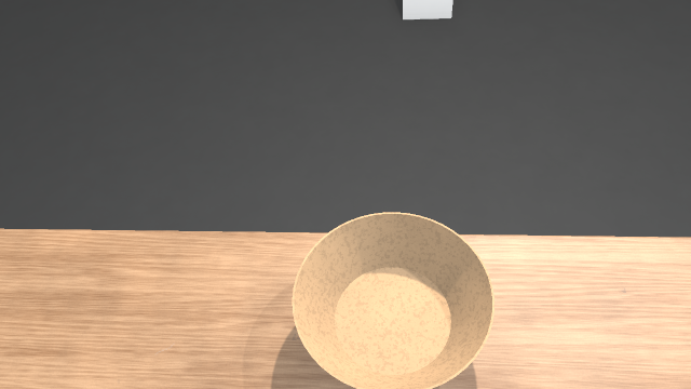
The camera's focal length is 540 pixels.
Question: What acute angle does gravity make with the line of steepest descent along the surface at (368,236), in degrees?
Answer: Approximately 33 degrees

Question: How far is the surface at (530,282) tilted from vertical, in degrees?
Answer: Approximately 90 degrees

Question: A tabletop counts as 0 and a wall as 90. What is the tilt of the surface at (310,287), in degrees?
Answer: Approximately 58 degrees

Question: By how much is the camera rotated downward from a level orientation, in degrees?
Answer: Approximately 52 degrees

